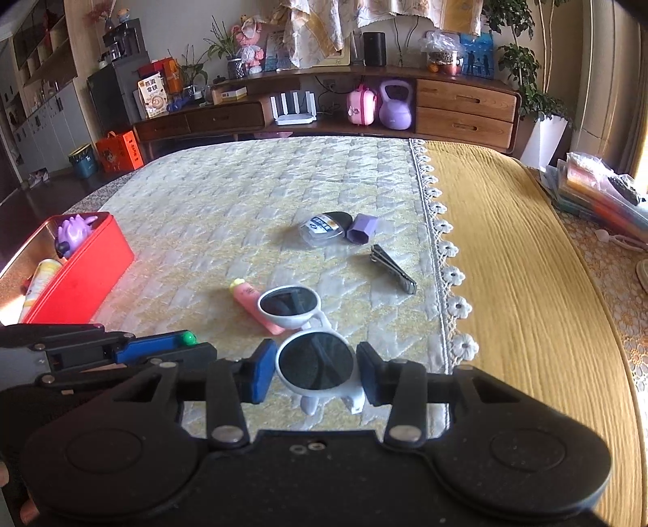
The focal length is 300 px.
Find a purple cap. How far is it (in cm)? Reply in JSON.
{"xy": [363, 226], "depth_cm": 27.2}
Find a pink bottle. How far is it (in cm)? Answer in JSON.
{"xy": [244, 293], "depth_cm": 23.4}
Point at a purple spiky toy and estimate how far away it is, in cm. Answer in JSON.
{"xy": [75, 229], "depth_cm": 24.3}
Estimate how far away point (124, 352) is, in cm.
15.0
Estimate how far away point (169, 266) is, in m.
0.28
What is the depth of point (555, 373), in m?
0.16
